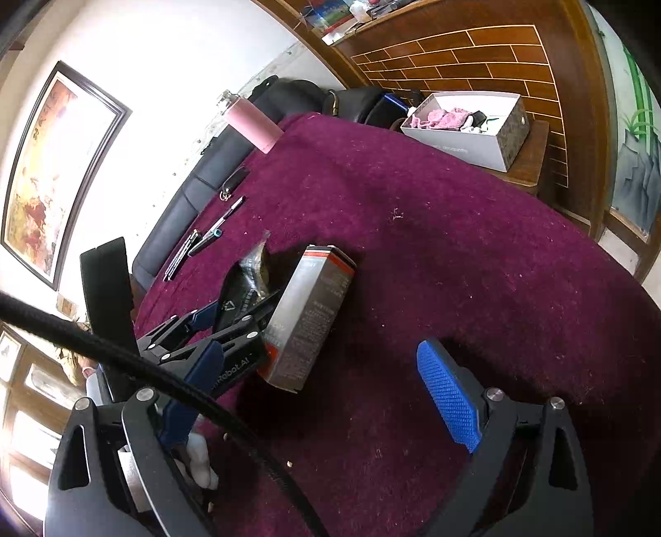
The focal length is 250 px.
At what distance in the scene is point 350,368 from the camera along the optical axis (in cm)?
13.4

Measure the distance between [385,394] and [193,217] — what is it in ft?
5.402

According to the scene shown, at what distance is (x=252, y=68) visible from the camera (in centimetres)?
123.0

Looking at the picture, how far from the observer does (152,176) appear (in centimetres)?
142.8

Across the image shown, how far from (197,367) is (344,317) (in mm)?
94

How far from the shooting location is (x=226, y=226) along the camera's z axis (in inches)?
17.49

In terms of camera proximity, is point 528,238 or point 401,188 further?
point 401,188

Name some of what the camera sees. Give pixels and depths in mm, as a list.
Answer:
- packet (248, 277): 206 mm

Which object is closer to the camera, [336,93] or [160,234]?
[336,93]

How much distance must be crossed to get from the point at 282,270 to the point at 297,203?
93 mm

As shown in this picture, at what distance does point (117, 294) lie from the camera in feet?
0.323

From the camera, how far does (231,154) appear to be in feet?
4.441

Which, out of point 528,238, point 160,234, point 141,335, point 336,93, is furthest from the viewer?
point 160,234

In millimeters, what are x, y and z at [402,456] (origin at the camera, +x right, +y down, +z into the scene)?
(37, 83, 88)

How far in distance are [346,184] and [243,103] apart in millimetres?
386

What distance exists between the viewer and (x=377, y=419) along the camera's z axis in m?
0.107

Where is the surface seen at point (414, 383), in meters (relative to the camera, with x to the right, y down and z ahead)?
(0.045, 0.052, 0.105)

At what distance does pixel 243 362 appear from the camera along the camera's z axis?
0.433 ft
